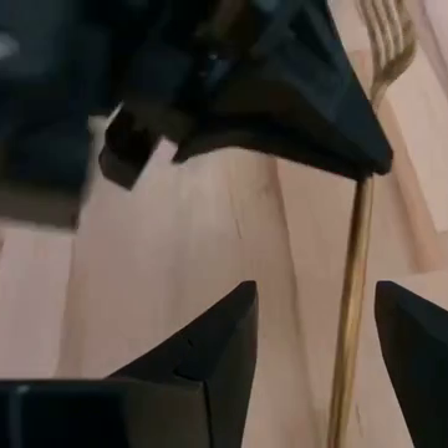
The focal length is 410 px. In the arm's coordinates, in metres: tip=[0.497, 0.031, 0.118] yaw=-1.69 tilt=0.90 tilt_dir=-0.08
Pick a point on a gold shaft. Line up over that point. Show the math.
Gold shaft: at (364, 197)
Going straight down, the gripper lands at: (317, 379)
Gap right in the image ≈ 0.017 m
Gap up in the image ≈ 0.049 m
Image right, in the arm's axes = (cos(yaw), sin(yaw)) = (cos(-1.69), sin(-1.69)) = (-0.119, -0.993)
Image up, in the arm's axes = (-sin(yaw), cos(yaw)) = (0.993, -0.119)
Move = gap right × image right + gap up × image up = 0.017 × (-0.119, -0.993) + 0.049 × (0.993, -0.119) = (0.047, -0.023) m
New position = tip + move = (0.497, 0.031) + (0.047, -0.023) = (0.544, 0.008) m
Length of the move = √(0.047² + (-0.023)²) = 0.052 m
Lined up to begin with (within 0.02 m)? 0.052 ≥ 0.02, so no
